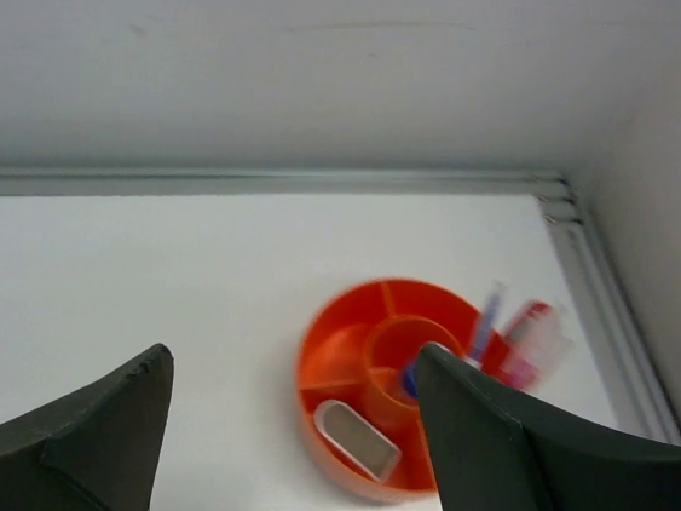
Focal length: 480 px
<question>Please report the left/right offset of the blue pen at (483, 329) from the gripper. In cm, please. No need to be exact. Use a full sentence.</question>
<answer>The side offset from the fingertips to the blue pen at (483, 329) works out to 12cm to the right.</answer>
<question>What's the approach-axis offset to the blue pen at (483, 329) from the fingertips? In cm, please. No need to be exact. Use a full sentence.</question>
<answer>The approach depth from the fingertips to the blue pen at (483, 329) is about 10cm.</answer>
